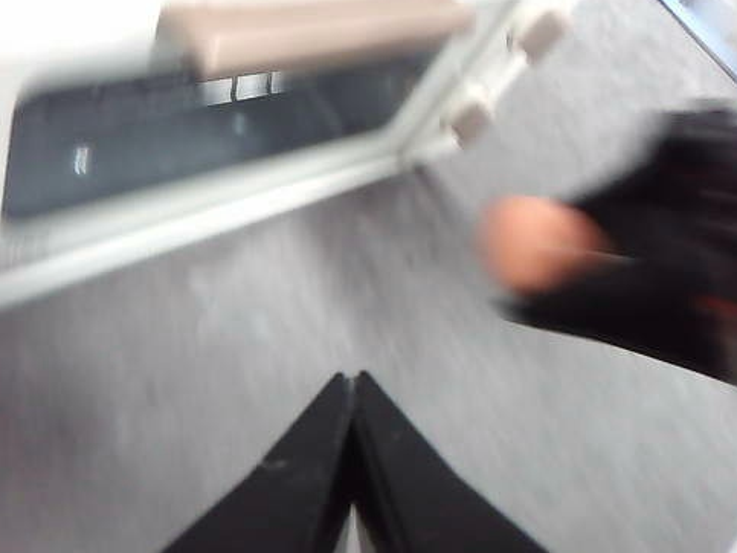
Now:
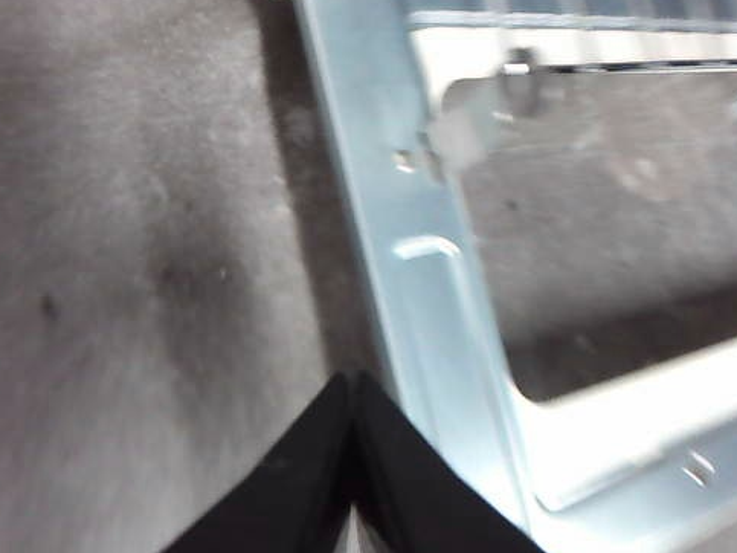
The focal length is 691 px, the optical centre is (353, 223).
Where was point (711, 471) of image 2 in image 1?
hidden
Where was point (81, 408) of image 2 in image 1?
out of view
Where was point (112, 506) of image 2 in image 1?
out of view
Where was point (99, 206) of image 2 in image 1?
out of view
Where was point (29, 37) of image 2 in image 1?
out of view
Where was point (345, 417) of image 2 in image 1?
on the gripper
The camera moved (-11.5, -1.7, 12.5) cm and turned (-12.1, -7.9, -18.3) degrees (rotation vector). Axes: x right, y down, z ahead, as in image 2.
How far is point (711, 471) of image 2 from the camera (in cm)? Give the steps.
Match in image 1: hidden, so can't triangulate
Depth by eye ≈ 19.0 cm
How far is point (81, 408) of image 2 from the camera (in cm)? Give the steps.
Match in image 1: out of view, so can't triangulate
Depth by eye ≈ 16.2 cm
